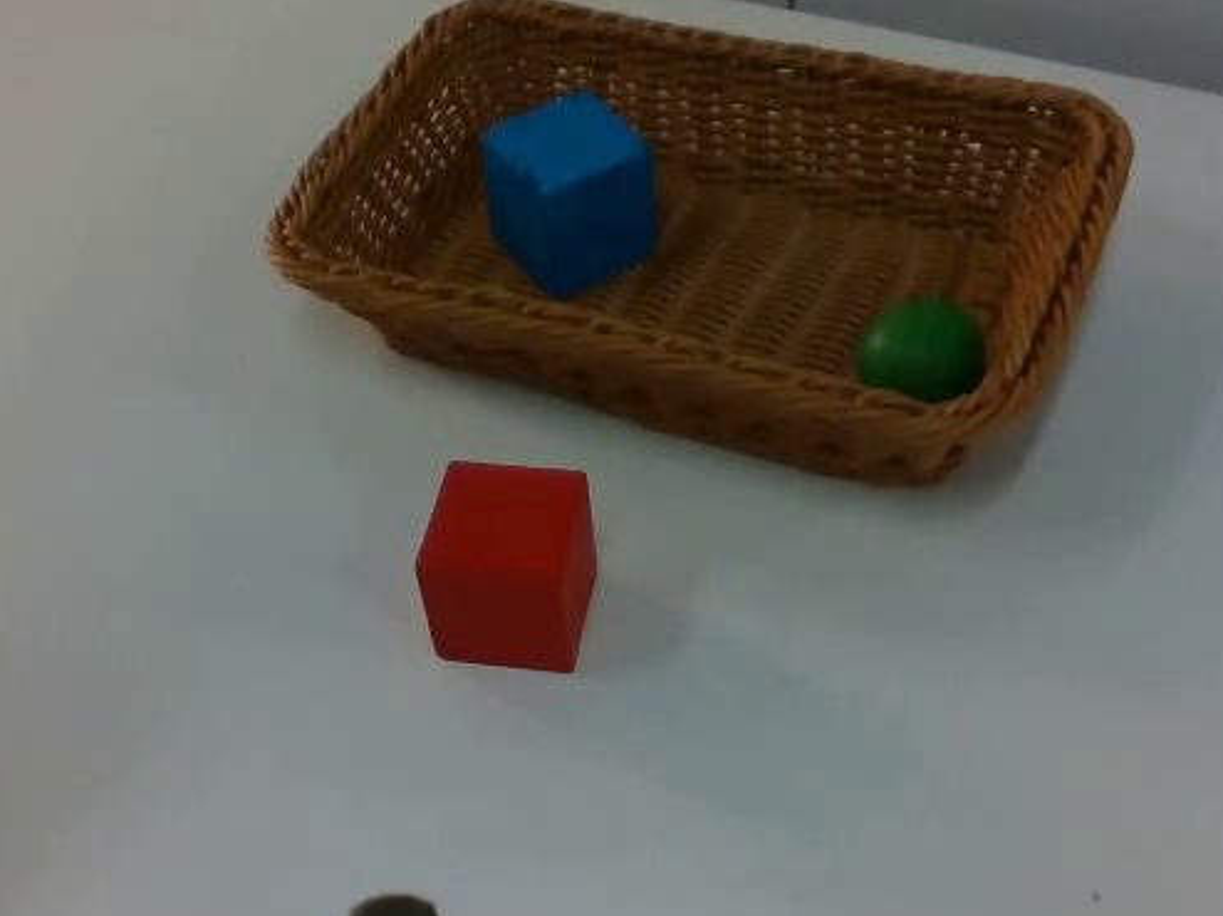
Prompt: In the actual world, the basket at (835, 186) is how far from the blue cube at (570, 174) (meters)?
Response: 0.125m.

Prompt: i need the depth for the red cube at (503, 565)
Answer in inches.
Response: 18.3in.

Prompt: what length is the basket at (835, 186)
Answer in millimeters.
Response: 298mm.

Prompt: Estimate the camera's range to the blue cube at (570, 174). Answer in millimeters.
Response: 567mm.

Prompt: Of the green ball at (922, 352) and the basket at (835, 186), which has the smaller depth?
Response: The green ball.

